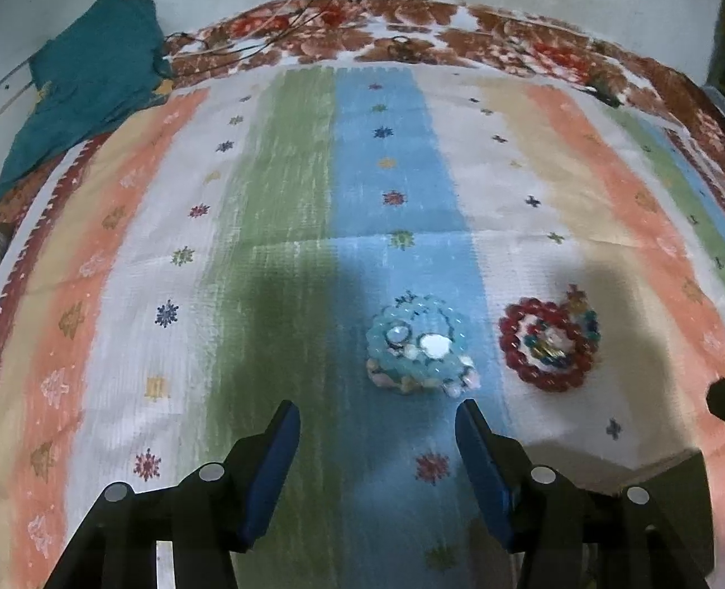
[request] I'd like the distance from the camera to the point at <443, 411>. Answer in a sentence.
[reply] The camera depth at the point at <443, 411> is 20.2 centimetres.
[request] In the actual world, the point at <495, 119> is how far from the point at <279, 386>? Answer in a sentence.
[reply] The 3D distance between the point at <495, 119> and the point at <279, 386> comes to 41.8 centimetres.
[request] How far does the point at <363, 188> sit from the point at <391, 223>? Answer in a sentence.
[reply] As the crow flies, the point at <391, 223> to the point at <363, 188> is 5.3 centimetres.
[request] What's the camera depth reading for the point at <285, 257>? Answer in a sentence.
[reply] From the viewpoint of this photo, the point at <285, 257> is 26.8 centimetres away.
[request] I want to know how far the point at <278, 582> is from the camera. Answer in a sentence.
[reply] In this image, the depth of the point at <278, 582> is roughly 14.0 centimetres.
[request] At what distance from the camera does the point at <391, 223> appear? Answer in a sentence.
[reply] Looking through the camera, the point at <391, 223> is about 28.8 centimetres away.
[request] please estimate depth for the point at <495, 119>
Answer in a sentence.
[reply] In camera coordinates, the point at <495, 119> has a depth of 39.5 centimetres.
